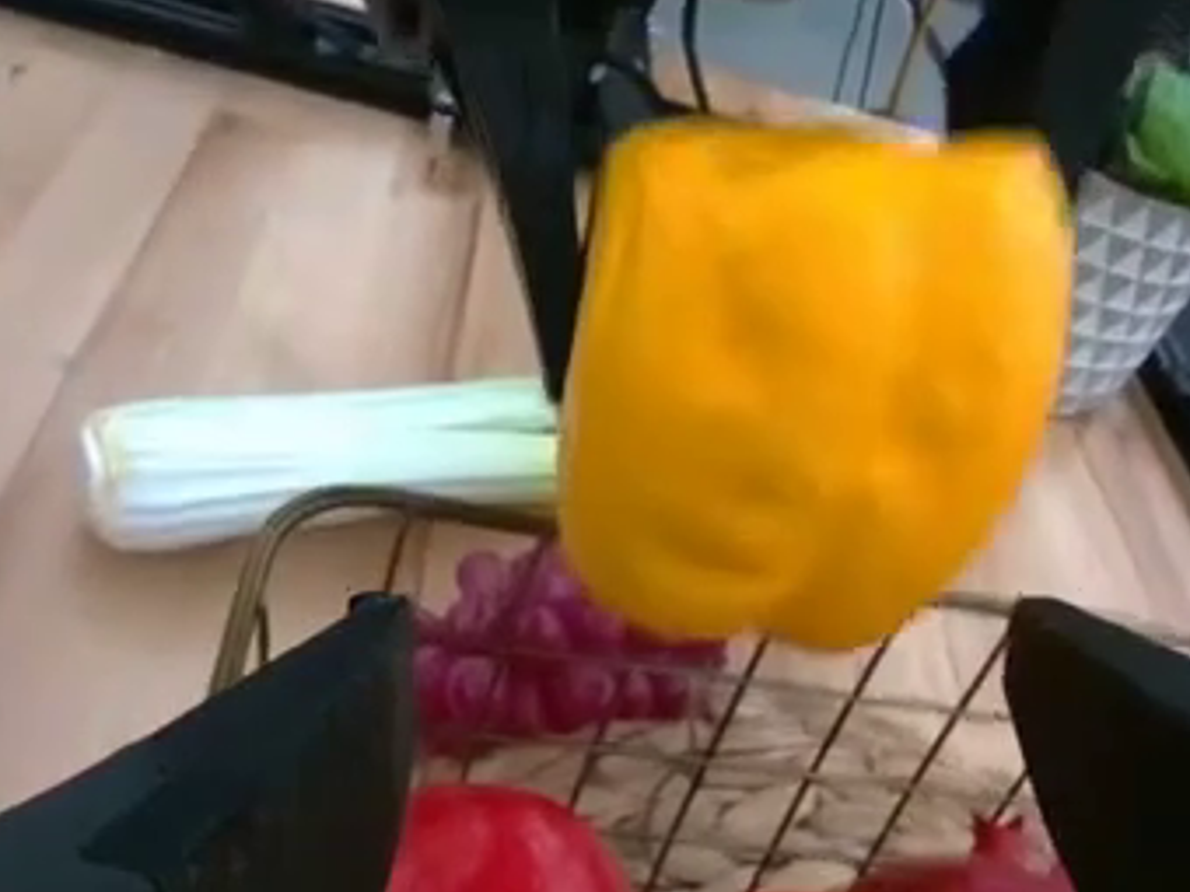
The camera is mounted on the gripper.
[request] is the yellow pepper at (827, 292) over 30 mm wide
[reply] yes
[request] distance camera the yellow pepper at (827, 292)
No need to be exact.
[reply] Approximately 139 mm.
